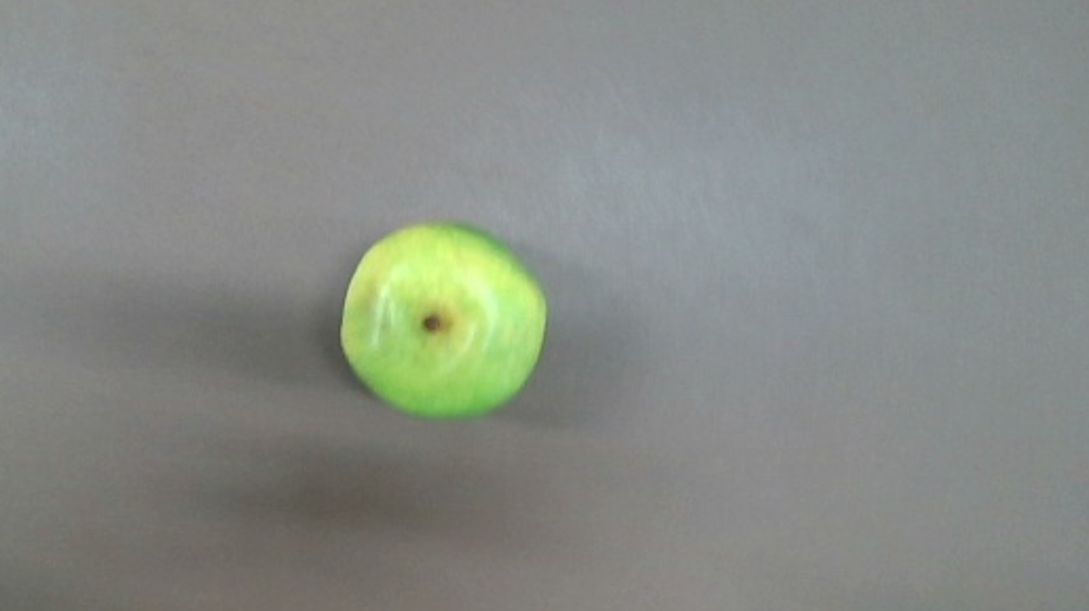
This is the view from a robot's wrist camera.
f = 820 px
Could you tell me whether the green fruit would fit into a gap 4 centimetres wide? (yes/no)
Answer: no
